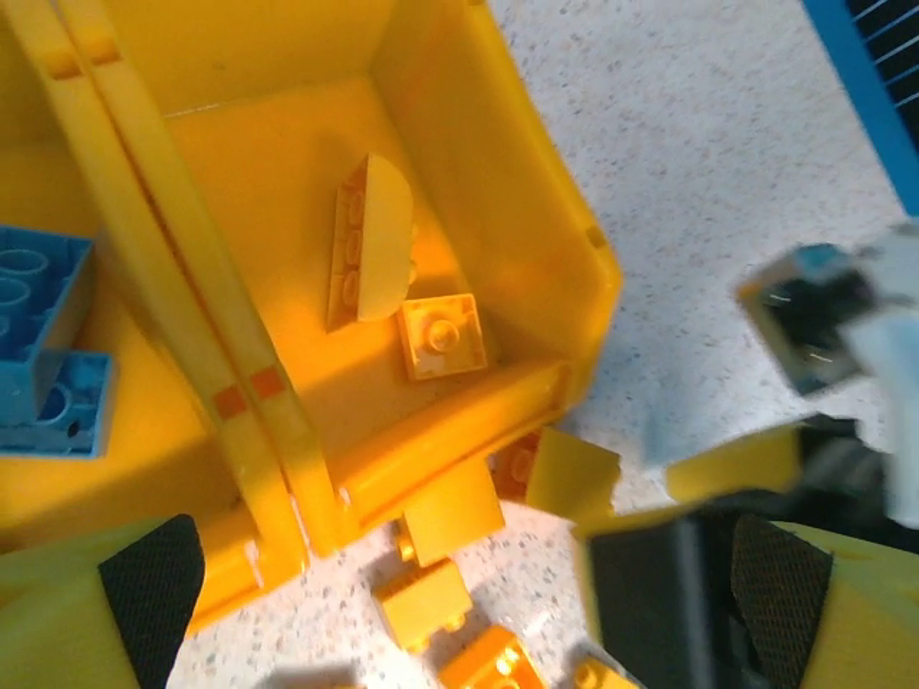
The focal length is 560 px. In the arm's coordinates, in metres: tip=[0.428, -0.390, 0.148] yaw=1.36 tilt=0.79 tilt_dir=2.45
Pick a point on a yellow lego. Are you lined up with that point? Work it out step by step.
Yellow lego: at (425, 602)
Spot straight below the gripper: (352, 511)
Offset right in the image ≈ 0.036 m
Offset up in the image ≈ -0.036 m
Image right, in the arm's axes = (cos(yaw), sin(yaw)) = (cos(1.36), sin(1.36)) = (0.209, 0.978)
Image up, in the arm's axes = (-sin(yaw), cos(yaw)) = (-0.978, 0.209)
Move = offset right · image right + offset up · image up = 0.036 · (0.209, 0.978) + (-0.036) · (-0.978, 0.209) = (0.043, 0.028) m
Target = tip + move = (0.428, -0.390) + (0.043, 0.028) = (0.471, -0.362) m
Distance to move = √(0.043² + 0.028²) = 0.051 m
Lined up (within 0.02 m)? 0.051 ≥ 0.02, so no
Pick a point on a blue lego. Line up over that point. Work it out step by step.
Blue lego: at (46, 269)
Spot straight below the gripper: (352, 511)
Offset right in the image ≈ -0.091 m
Offset up in the image ≈ 0.070 m
Image right, in the arm's axes = (cos(yaw), sin(yaw)) = (cos(1.36), sin(1.36)) = (0.209, 0.978)
Image up, in the arm's axes = (-sin(yaw), cos(yaw)) = (-0.978, 0.209)
Move = offset right · image right + offset up · image up = -0.091 · (0.209, 0.978) + 0.070 · (-0.978, 0.209) = (-0.087, -0.074) m
Target = tip + move = (0.428, -0.390) + (-0.087, -0.074) = (0.341, -0.464) m
Distance to move = √((-0.087)² + (-0.074)²) = 0.114 m
Already lined up (within 0.02 m)? 0.114 ≥ 0.02, so no
